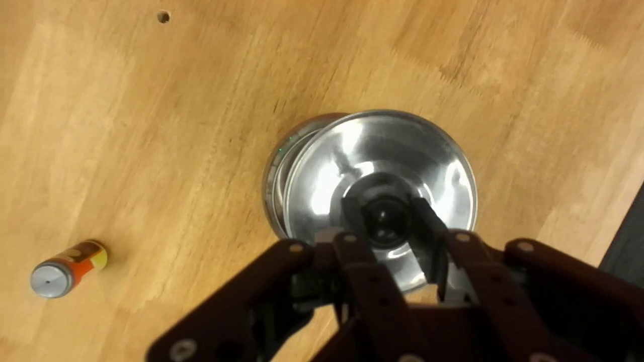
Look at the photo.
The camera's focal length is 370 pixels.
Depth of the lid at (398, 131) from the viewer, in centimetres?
17.7 cm.
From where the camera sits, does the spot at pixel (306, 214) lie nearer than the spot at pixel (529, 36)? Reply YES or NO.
YES.
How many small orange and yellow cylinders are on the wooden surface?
Just one.
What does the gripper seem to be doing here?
It seems to be moving a metal lid on or off a round container.
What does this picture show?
Seen from above, a dark gripper is at the black knob of a shiny metal lid that partly covers a round container on a wooden surface, with a small orange and yellow cylinder off to the left.
